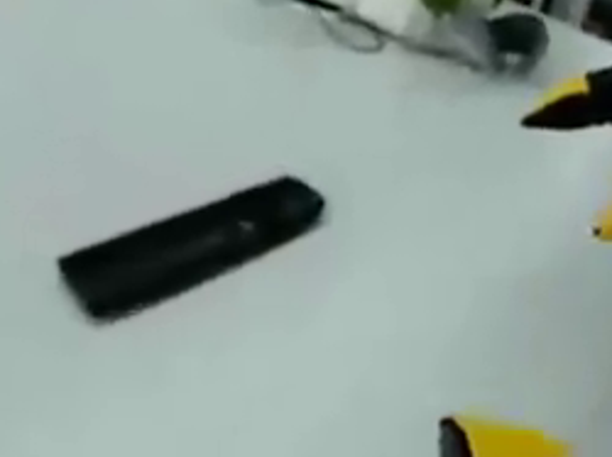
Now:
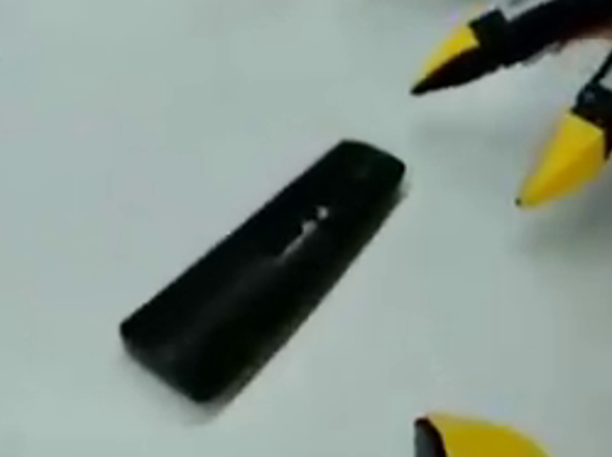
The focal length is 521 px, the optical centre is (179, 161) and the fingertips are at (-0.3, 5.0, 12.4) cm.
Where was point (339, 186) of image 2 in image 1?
[264, 209]
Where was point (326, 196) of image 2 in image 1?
[253, 218]
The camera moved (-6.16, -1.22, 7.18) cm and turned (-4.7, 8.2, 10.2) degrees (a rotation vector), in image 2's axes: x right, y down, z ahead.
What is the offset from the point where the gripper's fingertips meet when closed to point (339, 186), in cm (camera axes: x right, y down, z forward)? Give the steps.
In image 1: (264, 209)
Lens distortion: small
Corrected for the turn = (264, 209) rotated by (4.7, -8.2, -10.2) degrees = (192, 157)
Disparity in x = 192 - 339 = -147 px
Pixels from centre = 192 - 179 = 13 px
Depth = (focal length · move right - pixels from centre · move ahead) / disparity = (521 · (-6.16) - 13 · 7.18) / (-147) = (-3209.36 - 93.34) / (-147) = -3302.7 / (-147) = 22.5 cm
Right of the camera ≈ 7.1 cm
Down from the camera ≈ 1.1 cm
From the fingertips = (right, down, depth) - fingertips = (7.1, 1.1, 22.5) - (-0.3, 5.0, 12.4) = (7.4, -3.9, 10.1) cm
Would closing now pinch that exact spot? no
